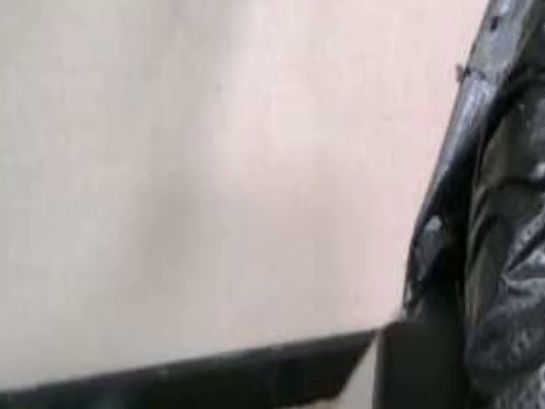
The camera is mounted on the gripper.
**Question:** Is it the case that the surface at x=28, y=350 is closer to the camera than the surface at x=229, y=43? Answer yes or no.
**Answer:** No.

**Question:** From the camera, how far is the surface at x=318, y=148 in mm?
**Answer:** 466

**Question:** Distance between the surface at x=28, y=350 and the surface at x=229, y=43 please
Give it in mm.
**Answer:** 215

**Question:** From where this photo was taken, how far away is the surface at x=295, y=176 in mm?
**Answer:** 474

